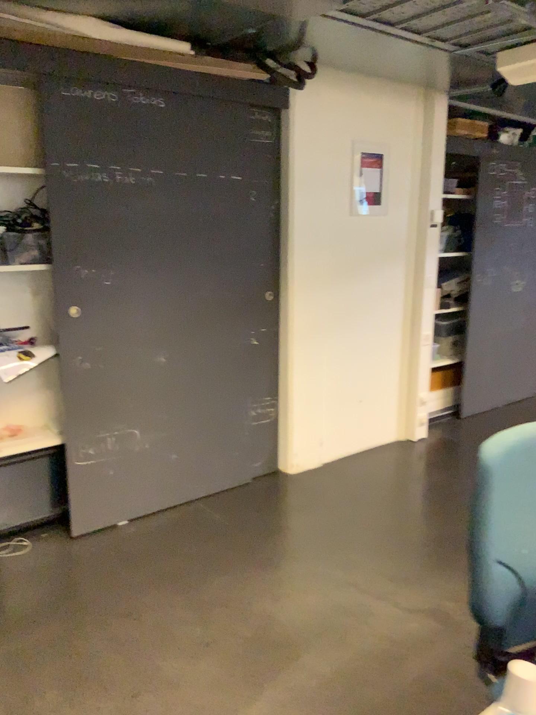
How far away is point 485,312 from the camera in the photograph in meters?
4.61

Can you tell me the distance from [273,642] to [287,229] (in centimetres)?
204

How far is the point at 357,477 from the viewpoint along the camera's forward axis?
3475 mm

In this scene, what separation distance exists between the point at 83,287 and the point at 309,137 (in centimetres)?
147

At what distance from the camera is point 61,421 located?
8.87 ft

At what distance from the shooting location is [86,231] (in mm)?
2580

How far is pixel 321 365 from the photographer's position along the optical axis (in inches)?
139

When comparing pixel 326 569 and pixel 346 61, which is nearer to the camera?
pixel 326 569

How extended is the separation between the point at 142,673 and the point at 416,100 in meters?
3.37

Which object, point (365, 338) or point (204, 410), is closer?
point (204, 410)

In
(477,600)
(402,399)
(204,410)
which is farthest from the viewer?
(402,399)

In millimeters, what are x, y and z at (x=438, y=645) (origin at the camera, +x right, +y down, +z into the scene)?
(586, 1003, 2068)

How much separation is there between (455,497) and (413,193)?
1.87 metres

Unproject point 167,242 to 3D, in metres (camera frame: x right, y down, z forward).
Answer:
(-0.48, -0.53, 2.83)

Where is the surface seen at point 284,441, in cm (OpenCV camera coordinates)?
(9, 50, 347)

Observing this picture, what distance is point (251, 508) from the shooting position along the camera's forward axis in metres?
3.08

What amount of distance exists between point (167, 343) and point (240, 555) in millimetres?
1050

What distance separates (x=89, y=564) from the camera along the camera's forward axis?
2572mm

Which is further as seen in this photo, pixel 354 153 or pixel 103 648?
pixel 354 153

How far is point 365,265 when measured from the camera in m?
3.62

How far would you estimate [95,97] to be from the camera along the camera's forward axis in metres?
2.50

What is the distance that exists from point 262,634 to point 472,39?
7.85ft

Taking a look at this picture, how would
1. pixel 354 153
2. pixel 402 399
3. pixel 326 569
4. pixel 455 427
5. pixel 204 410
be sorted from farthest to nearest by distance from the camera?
pixel 455 427 → pixel 402 399 → pixel 354 153 → pixel 204 410 → pixel 326 569
